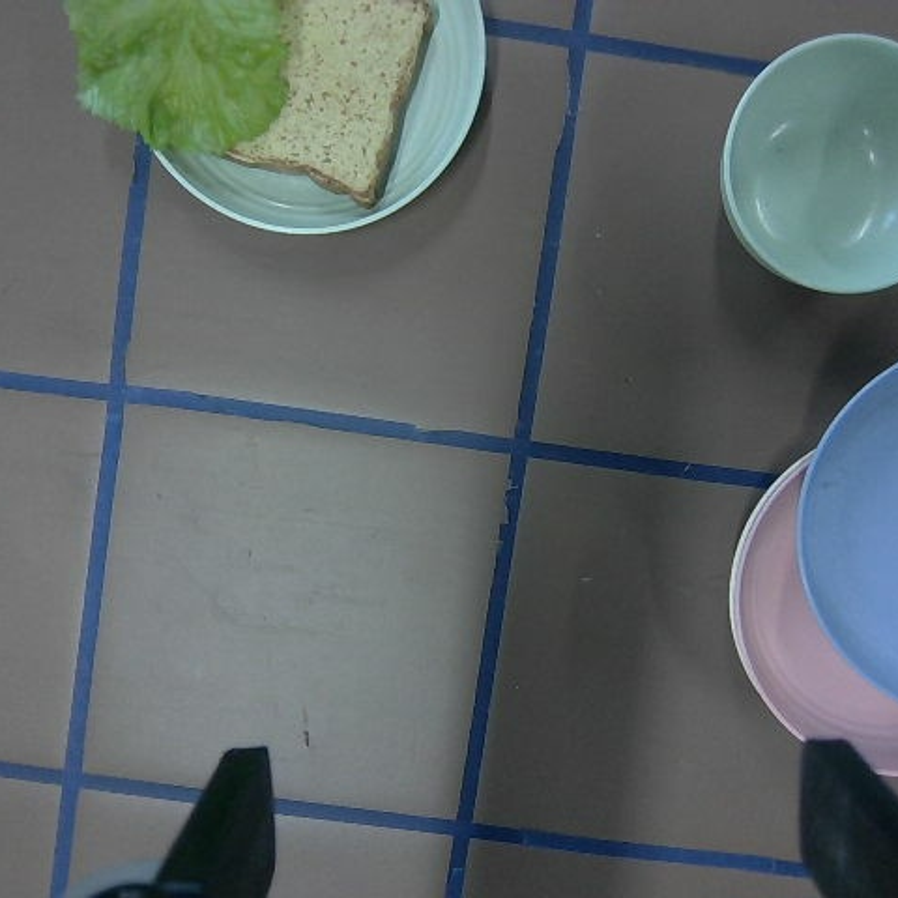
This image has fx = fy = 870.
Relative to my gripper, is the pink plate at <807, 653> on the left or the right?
right

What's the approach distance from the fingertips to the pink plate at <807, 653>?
0.357 m

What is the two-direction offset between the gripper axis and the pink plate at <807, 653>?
0.197 m to the right / 0.104 m down

